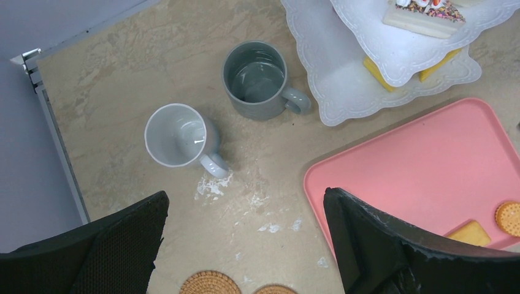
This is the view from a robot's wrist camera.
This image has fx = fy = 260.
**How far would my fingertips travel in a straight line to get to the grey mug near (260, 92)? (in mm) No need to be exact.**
306 mm away.

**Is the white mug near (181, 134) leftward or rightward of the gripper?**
Left.

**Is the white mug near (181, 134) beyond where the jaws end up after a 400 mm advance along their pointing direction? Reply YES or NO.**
NO

